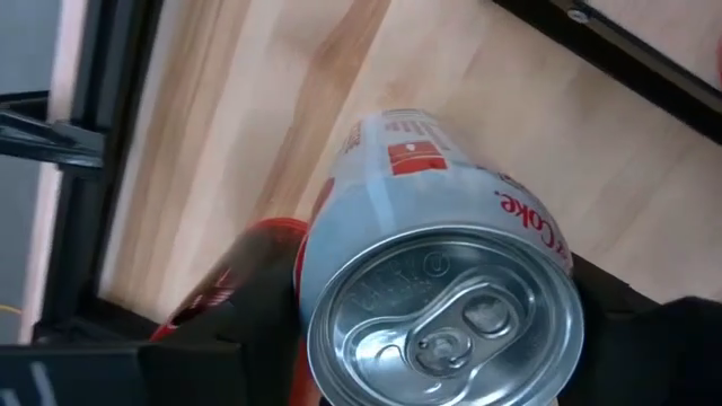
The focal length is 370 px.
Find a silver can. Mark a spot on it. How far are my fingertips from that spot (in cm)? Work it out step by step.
Where the fingertips would meet: pixel (397, 269), depth ≈ 11.0 cm
Silver can: pixel (440, 303), depth ≈ 6.8 cm
Ahead = object depth - fingertip depth = 6.8 - 11.0 = -4.2 cm
Right of the fingertips ≈ 0.4 cm
Down from the fingertips ≈ -0.1 cm
Total distance = sqrt(ahead^2 + right^2 + down^2) = sqrt((-4.2)^2 + 0.4^2 + (-0.1)^2) = 4.2 cm
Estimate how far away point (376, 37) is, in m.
0.161
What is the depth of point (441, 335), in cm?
7.0
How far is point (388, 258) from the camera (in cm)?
6.6
